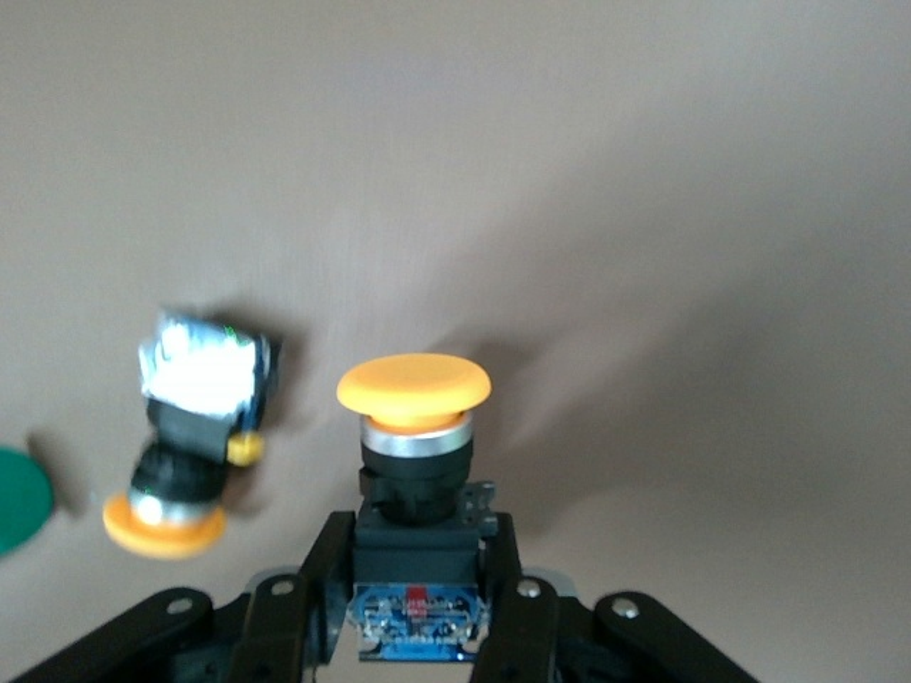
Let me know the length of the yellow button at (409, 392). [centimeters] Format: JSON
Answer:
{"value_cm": 3.7}
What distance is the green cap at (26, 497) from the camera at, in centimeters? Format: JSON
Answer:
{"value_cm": 20.1}
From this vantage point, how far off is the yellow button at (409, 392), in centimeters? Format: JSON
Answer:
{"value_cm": 13.2}
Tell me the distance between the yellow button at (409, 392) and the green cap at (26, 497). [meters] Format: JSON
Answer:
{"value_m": 0.169}
